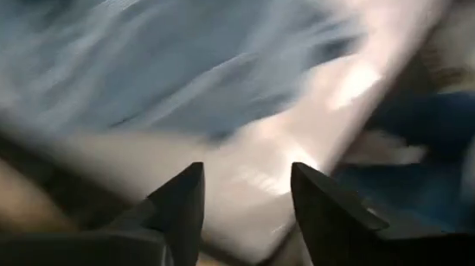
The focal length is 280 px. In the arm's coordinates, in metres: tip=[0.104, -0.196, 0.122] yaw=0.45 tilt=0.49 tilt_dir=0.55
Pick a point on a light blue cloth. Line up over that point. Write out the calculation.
Light blue cloth: pixel (188, 17)
Spot straight below the gripper: (158, 110)
Gap right in the picture ≈ 0.026 m
Gap up in the picture ≈ 0.068 m
Picture right, in the arm's axes = (cos(yaw), sin(yaw)) = (cos(0.45), sin(0.45)) = (0.900, 0.435)
Picture up, in the arm's axes = (-sin(yaw), cos(yaw)) = (-0.435, 0.900)
Move = gap right × picture right + gap up × picture up = 0.026 × (0.900, 0.435) + 0.068 × (-0.435, 0.900) = (-0.006, 0.073) m
New position = tip + move = (0.104, -0.196) + (-0.006, 0.073) = (0.098, -0.123) m
Length of the move = √((-0.006)² + 0.073²) = 0.073 m
Already lined up (within 0.02 m)? 0.073 ≥ 0.02, so no
